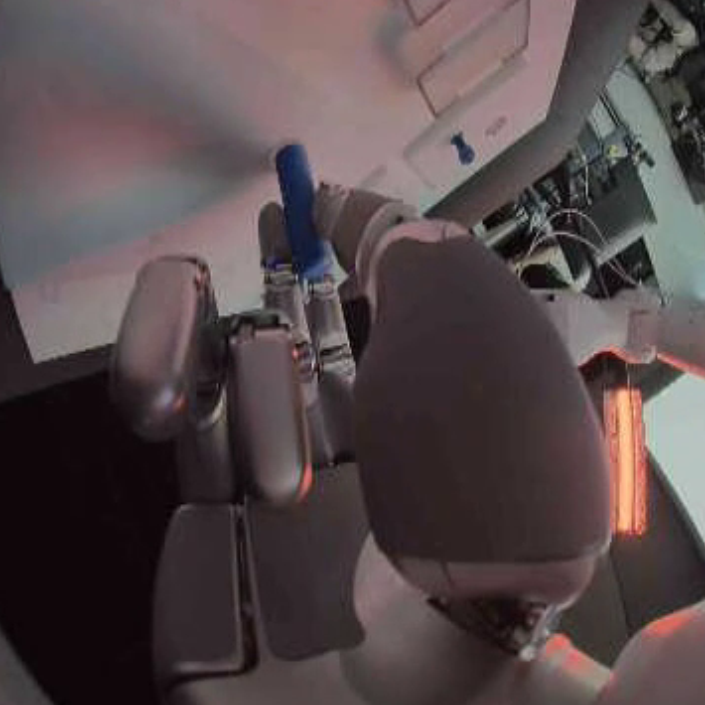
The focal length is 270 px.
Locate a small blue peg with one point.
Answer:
(298, 207)

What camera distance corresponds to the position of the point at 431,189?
0.257 metres

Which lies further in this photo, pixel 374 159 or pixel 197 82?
pixel 374 159

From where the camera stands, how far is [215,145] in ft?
0.297

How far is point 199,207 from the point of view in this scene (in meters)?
0.116

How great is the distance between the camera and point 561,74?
5.61 inches

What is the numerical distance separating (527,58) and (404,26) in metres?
0.124

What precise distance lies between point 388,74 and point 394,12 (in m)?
0.030

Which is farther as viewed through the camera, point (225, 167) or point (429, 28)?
point (225, 167)

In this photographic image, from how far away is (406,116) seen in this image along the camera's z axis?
0.134m

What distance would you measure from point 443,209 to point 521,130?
0.153m

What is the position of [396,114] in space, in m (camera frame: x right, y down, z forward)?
(0.024, -0.113, 0.130)

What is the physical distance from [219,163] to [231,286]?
128 millimetres

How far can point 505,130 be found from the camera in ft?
0.650

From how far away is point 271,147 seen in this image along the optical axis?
0.111 meters

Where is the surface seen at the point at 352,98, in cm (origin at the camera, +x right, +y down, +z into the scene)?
(-0.2, -10.0, 10.7)

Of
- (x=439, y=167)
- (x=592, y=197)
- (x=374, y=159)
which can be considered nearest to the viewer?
(x=374, y=159)

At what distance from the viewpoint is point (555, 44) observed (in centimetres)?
10.3
